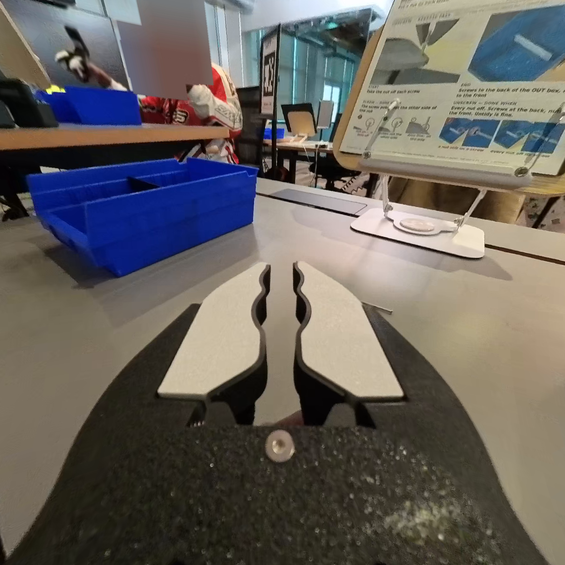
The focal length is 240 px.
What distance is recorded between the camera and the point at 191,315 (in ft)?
0.291

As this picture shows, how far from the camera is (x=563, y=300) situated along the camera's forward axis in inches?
11.61

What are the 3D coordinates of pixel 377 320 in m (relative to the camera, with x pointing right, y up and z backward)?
(0.035, -0.014, -0.087)

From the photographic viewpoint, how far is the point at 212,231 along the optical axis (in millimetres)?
410

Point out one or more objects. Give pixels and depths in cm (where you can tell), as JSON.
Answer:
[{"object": "bench", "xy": [91, 321], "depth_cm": 24.9}, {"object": "screw", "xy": [385, 310]}]

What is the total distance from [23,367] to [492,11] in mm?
666

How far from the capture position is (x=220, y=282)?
0.311m

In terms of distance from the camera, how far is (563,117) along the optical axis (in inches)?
11.00

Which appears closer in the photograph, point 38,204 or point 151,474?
point 151,474

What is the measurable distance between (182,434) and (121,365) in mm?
198

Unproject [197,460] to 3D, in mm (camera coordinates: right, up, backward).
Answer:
(-17, -35, -47)

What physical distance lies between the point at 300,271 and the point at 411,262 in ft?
1.034

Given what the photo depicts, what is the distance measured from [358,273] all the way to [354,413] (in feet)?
0.963

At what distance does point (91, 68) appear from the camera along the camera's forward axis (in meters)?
0.900

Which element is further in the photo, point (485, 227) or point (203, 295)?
point (485, 227)

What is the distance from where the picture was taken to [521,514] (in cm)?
13.2

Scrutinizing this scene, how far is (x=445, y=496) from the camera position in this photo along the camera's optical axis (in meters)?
0.043

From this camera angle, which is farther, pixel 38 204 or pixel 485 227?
pixel 485 227
